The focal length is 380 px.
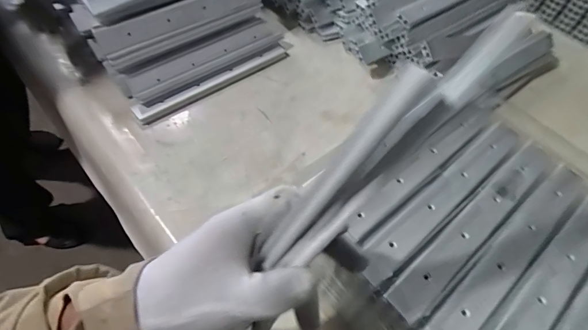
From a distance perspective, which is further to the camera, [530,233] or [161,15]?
[161,15]

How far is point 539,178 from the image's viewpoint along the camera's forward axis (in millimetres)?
393

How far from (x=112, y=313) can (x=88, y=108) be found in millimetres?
361

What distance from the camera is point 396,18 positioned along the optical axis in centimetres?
55.7

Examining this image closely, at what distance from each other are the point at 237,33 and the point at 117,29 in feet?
0.586

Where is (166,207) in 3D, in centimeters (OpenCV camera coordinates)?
(-15.2, 5.0, 45.1)

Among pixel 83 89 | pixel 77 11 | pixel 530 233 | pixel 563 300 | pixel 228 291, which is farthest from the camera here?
pixel 83 89

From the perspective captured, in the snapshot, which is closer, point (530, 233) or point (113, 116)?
point (530, 233)

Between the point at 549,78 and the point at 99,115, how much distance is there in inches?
27.66

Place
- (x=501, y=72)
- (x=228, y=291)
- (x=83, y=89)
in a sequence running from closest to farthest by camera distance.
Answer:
(x=228, y=291)
(x=83, y=89)
(x=501, y=72)

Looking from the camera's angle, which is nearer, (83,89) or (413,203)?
(413,203)

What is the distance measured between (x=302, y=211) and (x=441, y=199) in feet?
0.673

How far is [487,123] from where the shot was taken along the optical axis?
1.403ft

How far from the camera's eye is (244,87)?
0.563 metres

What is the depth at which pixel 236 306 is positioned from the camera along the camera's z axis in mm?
203

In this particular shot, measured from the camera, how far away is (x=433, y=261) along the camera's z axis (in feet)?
1.090

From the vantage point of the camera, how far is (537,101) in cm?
61.0

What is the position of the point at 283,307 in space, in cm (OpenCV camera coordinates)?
(-0.6, 7.8, 20.7)

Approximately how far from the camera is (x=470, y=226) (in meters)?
0.355

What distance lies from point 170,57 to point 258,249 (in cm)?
39.6

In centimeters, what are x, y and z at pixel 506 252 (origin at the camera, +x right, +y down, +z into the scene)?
(19.3, 8.0, 34.3)

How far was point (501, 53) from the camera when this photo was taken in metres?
0.579

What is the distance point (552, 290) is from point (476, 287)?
0.221ft
